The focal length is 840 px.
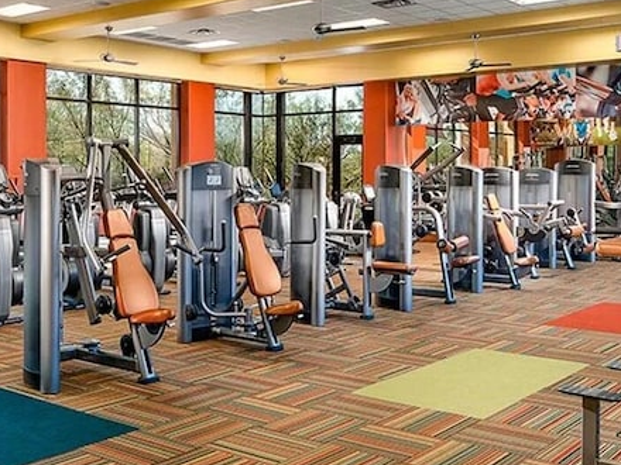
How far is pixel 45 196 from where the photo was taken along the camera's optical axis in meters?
4.83

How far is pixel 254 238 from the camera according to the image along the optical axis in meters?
6.45

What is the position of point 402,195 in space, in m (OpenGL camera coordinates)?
(0.88, 0.36, -8.13)

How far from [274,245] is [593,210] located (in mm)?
5581

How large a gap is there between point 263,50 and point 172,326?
8921 mm

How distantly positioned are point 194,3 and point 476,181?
4.11m

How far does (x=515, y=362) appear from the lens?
597 centimetres

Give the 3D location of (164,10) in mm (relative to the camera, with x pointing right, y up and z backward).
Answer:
(-1884, 2871, -10678)

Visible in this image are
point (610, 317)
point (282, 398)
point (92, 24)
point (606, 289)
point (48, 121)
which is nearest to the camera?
point (282, 398)

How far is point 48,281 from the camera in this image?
4.85 m

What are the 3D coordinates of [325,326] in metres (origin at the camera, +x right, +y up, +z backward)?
(0.13, -0.81, -7.29)

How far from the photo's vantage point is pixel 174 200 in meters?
7.72

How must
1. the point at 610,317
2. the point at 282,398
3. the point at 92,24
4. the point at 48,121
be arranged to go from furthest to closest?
1. the point at 48,121
2. the point at 92,24
3. the point at 610,317
4. the point at 282,398

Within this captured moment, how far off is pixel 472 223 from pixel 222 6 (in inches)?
159

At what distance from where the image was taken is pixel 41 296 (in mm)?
4884

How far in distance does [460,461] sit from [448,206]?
5879mm

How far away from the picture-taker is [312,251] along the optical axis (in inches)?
282

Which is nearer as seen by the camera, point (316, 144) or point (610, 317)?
point (610, 317)

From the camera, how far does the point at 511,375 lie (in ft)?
18.4

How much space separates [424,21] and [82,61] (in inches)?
221

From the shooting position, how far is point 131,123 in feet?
50.0

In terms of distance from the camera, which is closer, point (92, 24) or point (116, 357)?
point (116, 357)

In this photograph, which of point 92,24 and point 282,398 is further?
point 92,24
